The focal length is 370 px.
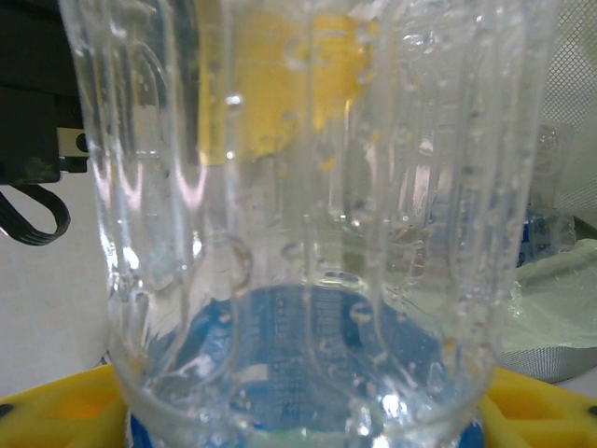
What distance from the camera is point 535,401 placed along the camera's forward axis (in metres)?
0.068

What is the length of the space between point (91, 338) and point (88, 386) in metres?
0.752

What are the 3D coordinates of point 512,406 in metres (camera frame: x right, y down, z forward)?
(0.042, 0.035, 0.071)

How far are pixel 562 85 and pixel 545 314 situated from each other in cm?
23.8

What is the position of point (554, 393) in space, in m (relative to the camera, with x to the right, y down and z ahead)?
(0.048, 0.031, 0.068)

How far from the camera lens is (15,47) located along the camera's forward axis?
0.313 ft

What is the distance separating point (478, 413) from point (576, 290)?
108 mm

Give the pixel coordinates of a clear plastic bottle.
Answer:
(308, 281)

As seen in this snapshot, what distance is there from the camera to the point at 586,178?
0.343 meters

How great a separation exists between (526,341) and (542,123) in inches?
9.66

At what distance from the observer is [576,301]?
0.464ft

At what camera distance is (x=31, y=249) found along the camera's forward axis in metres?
0.598

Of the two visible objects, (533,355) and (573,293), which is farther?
(533,355)

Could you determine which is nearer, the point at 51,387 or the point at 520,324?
the point at 51,387

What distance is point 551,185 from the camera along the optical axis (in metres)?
0.363

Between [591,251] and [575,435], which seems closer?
[575,435]

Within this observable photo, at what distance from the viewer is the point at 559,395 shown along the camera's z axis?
67 millimetres

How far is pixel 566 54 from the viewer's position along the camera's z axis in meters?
0.275
